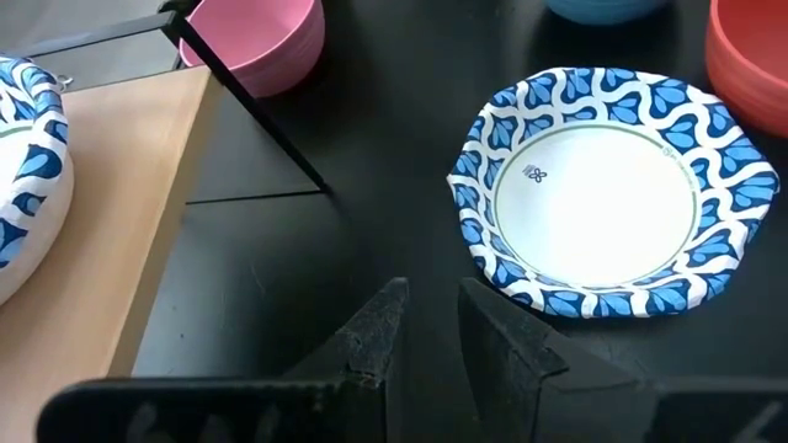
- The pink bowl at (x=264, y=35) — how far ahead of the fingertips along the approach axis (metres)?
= 0.388
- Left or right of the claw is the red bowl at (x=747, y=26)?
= right
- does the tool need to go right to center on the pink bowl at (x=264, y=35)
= No
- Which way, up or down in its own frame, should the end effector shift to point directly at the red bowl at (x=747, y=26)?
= up
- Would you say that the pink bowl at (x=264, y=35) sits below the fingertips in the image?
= No
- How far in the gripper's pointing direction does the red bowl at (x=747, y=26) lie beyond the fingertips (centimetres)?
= 21.1
